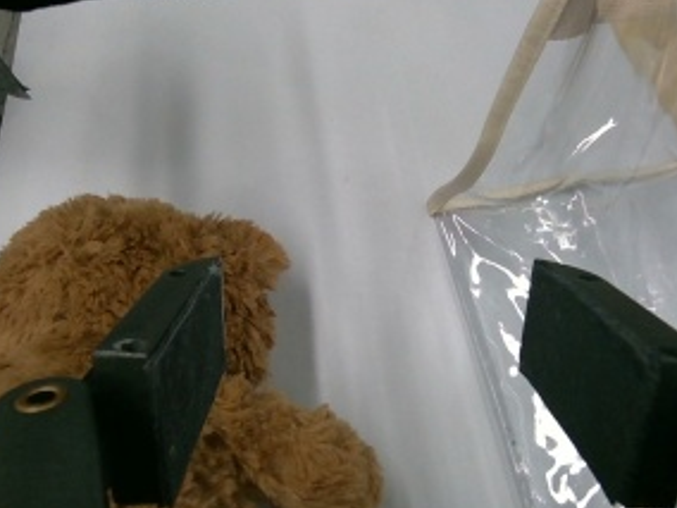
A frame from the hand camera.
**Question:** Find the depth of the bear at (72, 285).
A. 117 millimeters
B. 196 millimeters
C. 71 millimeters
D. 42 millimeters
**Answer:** B

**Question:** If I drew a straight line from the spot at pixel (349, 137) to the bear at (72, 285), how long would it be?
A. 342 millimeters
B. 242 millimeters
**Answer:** B

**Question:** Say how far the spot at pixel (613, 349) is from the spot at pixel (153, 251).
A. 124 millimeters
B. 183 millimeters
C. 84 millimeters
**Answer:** B

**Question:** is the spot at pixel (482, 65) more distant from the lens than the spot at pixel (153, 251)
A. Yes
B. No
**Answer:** A

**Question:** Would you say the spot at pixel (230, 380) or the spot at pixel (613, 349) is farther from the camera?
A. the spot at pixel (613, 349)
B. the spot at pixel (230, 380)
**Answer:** B

